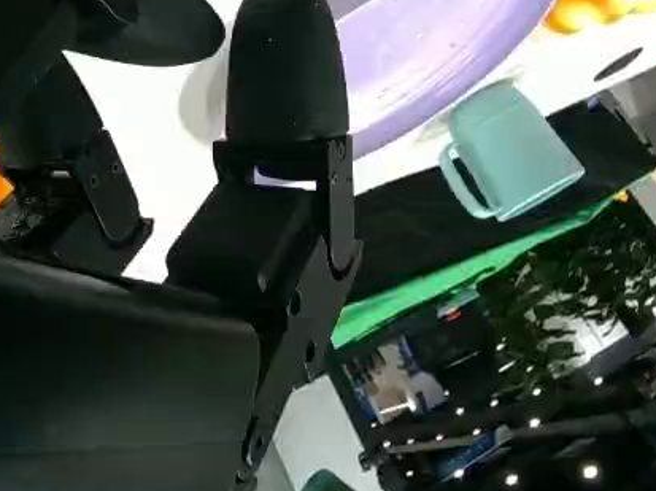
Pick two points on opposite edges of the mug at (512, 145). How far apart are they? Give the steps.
Physical size ≈ 9.4 cm
Edge pixels: (452, 193), (545, 120)
Apparent size = √((545 - 452)² + (193 - 120)²) = 118 px
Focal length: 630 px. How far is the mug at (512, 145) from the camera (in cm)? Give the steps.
Distance = focal length × physical size / apparent size = 630 × 9.4 / 118 = 50.2 cm
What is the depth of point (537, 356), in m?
4.03
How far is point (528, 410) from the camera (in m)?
4.26
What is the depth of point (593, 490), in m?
4.09
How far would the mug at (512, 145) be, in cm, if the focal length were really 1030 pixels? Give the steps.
Distance = focal length × physical size / apparent size = 1030 × 9.4 / 118 = 82.1 cm
